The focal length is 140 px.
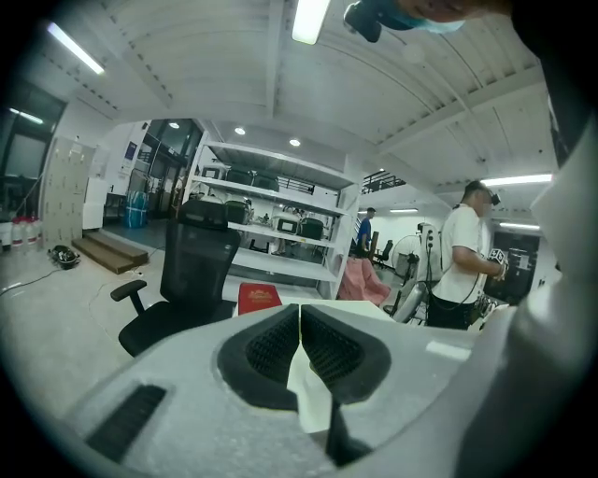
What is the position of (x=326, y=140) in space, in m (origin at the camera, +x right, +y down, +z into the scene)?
(0.462, -1.588, 2.114)

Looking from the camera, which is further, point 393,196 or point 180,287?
point 393,196

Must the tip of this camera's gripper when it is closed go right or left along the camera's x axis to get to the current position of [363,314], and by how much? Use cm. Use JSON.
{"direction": "right", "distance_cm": 34.1}

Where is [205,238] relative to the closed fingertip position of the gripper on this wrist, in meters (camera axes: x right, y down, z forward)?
(-0.602, -0.026, 0.688)

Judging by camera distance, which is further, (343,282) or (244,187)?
(343,282)

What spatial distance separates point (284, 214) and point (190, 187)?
1.133m

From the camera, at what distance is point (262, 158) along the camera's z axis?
151.8cm

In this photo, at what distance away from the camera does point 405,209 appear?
435.7 centimetres

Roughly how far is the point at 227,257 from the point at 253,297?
0.382 meters

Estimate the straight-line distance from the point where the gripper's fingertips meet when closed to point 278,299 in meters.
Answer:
0.545

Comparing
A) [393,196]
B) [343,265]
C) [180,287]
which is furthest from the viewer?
[393,196]

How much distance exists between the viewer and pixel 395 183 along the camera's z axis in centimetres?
460.5

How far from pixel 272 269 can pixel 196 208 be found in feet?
3.392

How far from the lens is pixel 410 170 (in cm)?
246.3

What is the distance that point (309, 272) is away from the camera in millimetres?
1788

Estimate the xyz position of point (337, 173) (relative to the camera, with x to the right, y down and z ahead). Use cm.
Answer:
(46.9, -74.5, 161.3)

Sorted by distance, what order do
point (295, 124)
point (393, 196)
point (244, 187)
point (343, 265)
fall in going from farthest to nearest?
point (393, 196), point (295, 124), point (343, 265), point (244, 187)

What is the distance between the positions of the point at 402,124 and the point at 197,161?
279.9 centimetres

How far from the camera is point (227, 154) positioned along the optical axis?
4.983 feet

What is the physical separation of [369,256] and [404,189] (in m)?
2.562

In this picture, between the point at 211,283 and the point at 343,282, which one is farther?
the point at 343,282

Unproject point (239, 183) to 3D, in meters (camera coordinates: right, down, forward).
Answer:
(-0.692, -0.592, 1.522)

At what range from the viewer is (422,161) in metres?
2.075

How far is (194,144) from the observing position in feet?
17.452

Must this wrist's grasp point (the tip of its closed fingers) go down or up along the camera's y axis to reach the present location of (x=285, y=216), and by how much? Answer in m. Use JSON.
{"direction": "up", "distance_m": 0.270}

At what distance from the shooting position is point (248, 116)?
6.029 feet

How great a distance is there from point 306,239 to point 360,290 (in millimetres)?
935
